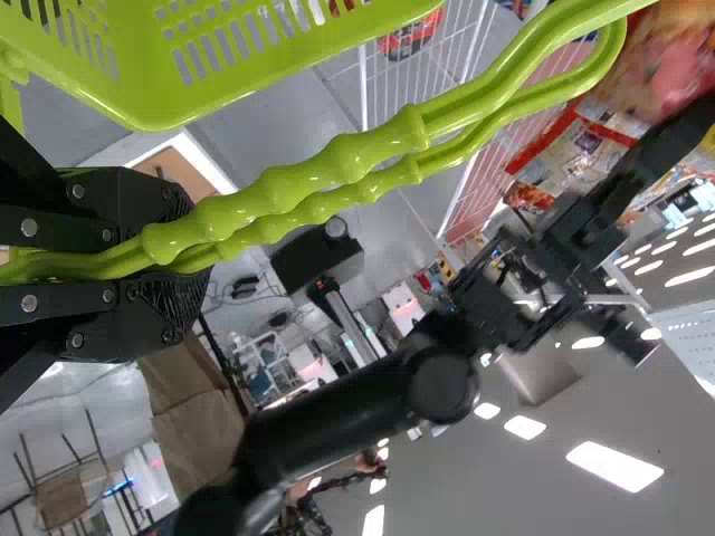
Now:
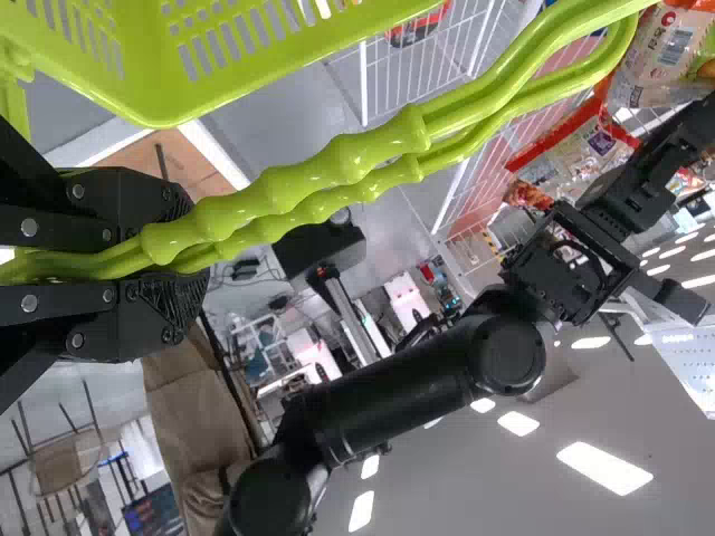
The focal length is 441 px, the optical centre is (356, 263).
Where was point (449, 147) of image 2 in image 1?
moved
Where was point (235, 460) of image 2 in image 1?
hidden
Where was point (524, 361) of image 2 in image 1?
moved
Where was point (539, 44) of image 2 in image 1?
moved
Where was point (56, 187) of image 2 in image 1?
on the gripper
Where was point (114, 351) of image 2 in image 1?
on the gripper
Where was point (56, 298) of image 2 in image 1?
on the gripper
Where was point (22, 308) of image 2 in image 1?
on the gripper
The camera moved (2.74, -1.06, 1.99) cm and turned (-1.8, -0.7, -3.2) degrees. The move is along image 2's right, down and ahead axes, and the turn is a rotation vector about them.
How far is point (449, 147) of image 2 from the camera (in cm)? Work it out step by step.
Same point in image 1: it moved, so can't triangulate
Estimated depth ≈ 14.8 cm
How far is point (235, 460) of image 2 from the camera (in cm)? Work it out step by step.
Same point in image 1: hidden, so can't triangulate
Estimated depth ≈ 159.1 cm
